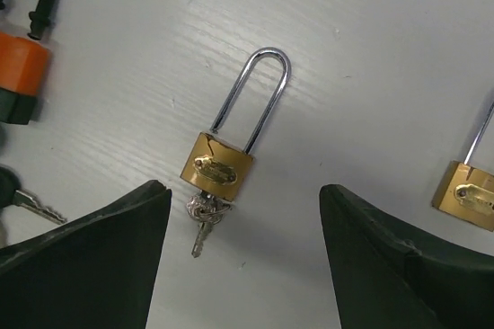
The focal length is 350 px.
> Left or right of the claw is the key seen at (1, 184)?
Left!
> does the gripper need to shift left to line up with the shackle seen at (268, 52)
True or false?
False
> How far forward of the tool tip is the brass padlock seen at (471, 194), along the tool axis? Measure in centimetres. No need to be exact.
I'd say 1 cm.
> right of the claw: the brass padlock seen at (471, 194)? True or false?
True
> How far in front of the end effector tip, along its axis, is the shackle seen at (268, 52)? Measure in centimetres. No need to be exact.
Around 7 cm to go.
